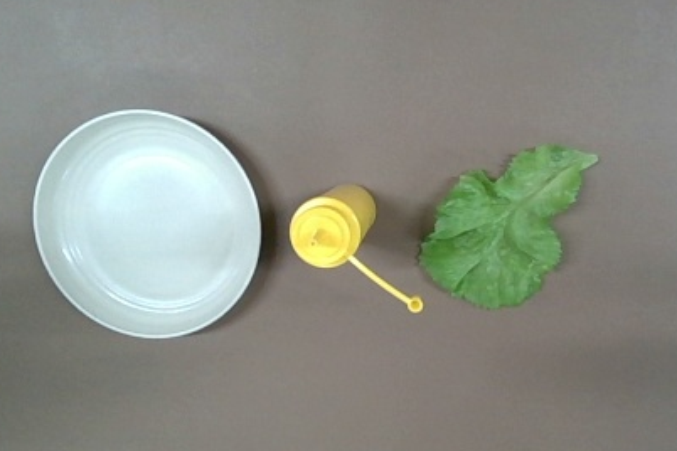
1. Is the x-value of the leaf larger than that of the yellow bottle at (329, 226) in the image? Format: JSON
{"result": "yes"}
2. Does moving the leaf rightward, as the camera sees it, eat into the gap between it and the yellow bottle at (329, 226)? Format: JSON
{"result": "no"}
